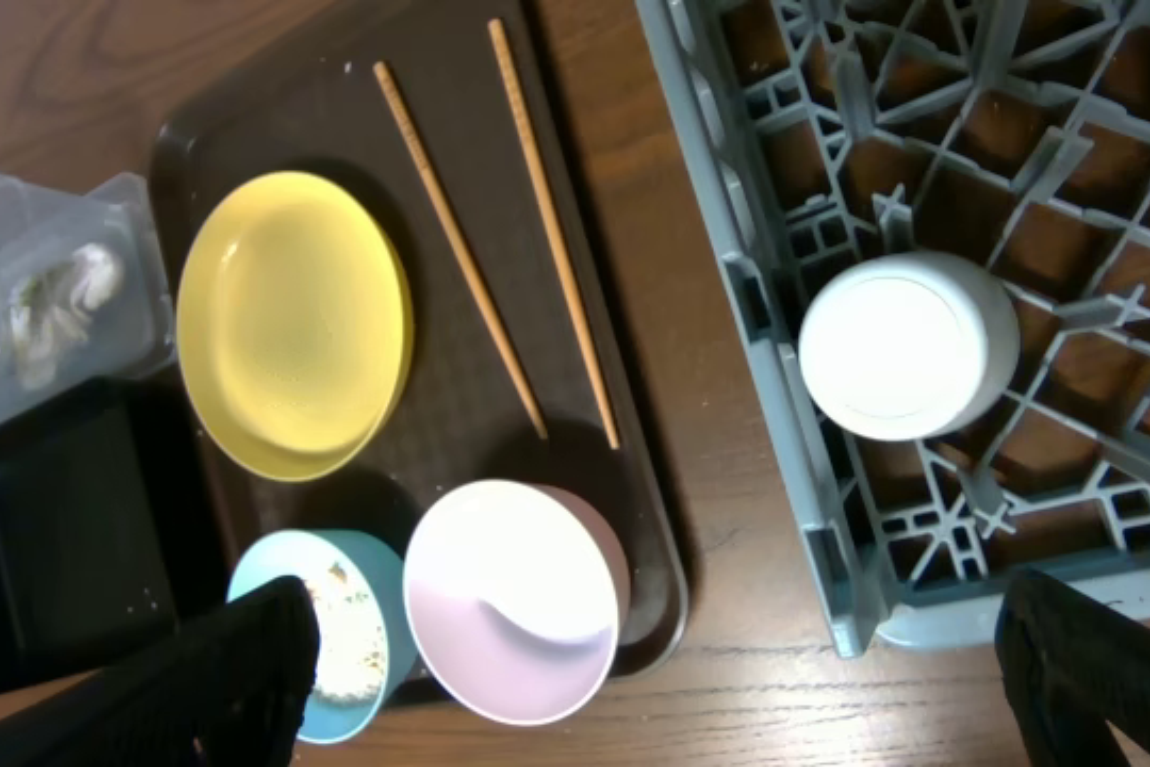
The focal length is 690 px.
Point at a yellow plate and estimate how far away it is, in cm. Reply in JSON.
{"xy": [292, 305], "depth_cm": 43.2}
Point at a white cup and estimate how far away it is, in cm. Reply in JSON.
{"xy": [908, 352], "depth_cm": 21.0}
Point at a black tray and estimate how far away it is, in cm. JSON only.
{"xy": [292, 116], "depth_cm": 42.9}
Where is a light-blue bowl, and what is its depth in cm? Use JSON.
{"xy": [297, 552], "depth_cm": 41.5}
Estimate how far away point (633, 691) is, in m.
0.364
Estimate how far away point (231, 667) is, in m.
0.077
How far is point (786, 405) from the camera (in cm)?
23.0
